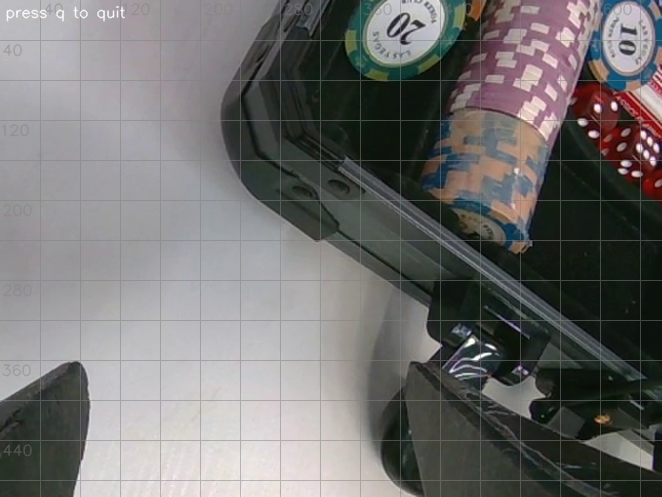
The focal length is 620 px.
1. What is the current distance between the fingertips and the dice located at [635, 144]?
0.209 m
